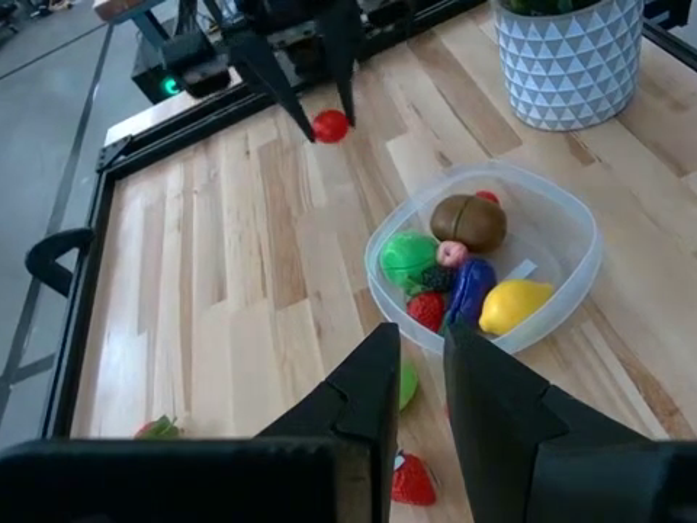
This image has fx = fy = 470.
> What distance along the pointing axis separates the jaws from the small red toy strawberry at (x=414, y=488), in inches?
Approximately 5.7 inches.
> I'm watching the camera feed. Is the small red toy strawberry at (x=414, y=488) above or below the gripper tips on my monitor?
Below.
